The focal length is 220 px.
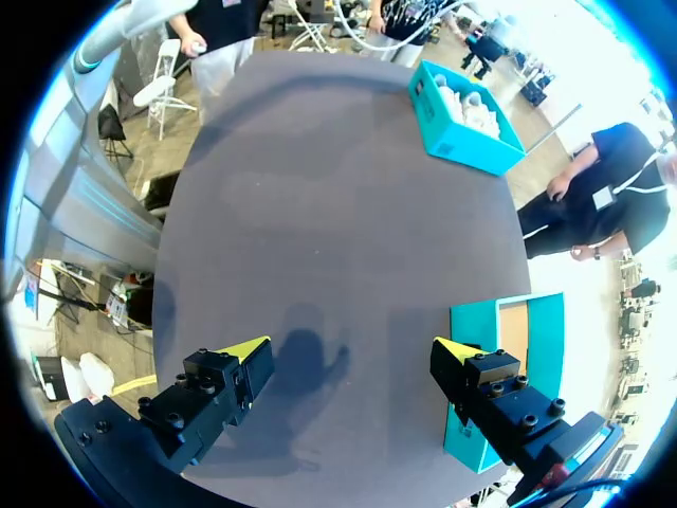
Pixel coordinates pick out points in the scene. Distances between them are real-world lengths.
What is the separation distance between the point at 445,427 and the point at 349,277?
420mm

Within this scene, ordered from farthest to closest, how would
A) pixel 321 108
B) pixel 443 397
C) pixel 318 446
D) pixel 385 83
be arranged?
pixel 385 83 > pixel 321 108 > pixel 443 397 > pixel 318 446

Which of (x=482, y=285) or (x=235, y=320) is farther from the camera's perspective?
(x=482, y=285)

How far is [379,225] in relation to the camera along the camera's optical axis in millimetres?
459

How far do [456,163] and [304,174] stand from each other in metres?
0.44

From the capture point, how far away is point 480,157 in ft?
1.71

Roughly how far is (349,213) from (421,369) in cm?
35.8

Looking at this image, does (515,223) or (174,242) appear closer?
(174,242)

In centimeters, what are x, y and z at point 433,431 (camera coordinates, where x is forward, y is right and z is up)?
(37.0, 18.1, -38.7)

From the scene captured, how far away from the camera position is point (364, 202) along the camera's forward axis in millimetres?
466

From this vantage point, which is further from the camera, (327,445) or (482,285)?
(482,285)

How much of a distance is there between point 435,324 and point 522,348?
1.056ft

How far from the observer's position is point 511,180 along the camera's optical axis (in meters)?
1.79

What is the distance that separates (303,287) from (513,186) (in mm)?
2365

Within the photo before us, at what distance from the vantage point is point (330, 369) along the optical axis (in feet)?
1.22

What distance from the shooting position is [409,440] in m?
0.36

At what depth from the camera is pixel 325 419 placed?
0.34 m

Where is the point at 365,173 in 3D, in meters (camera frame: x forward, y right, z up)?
(0.487, 0.028, 0.201)

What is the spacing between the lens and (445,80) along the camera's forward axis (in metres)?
0.57

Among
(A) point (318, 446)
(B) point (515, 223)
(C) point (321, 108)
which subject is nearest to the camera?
(A) point (318, 446)

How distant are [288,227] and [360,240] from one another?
146 millimetres

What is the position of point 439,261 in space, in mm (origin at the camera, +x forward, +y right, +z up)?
(468, 191, -4)

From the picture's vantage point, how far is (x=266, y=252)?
0.40 meters
